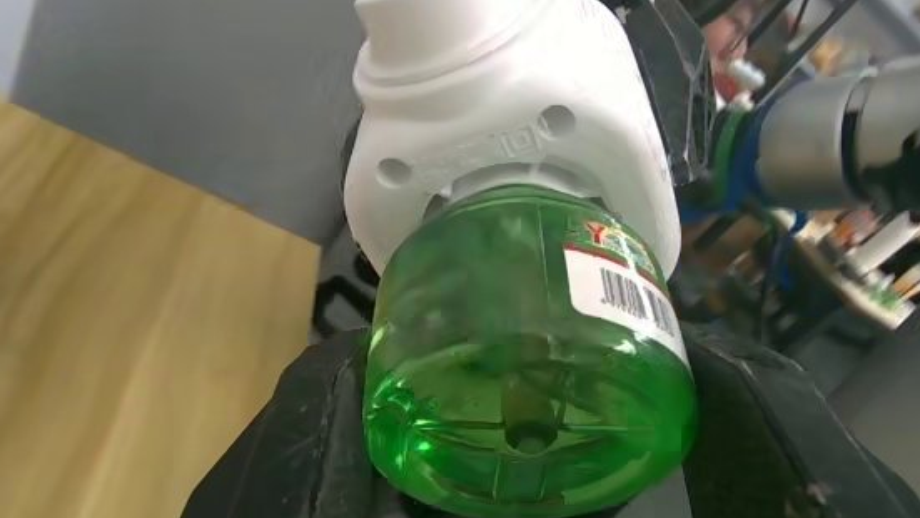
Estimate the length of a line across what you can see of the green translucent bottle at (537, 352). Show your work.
Actual span ≈ 3.8 cm
Edge pixels: (369, 352), (683, 352)
Apparent span = 683 − 369 = 314 px
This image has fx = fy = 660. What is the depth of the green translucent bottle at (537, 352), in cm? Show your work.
Distance from the camera = focal length × actual span ÷ apparent span = 660 × 3.8 ÷ 314 = 8.0 cm
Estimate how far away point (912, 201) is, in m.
0.28
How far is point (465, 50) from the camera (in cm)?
9.1
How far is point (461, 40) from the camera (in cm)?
9.1
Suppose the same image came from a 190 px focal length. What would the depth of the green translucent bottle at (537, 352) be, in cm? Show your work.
Distance from the camera = focal length × actual span ÷ apparent span = 190 × 3.8 ÷ 314 = 2.3 cm
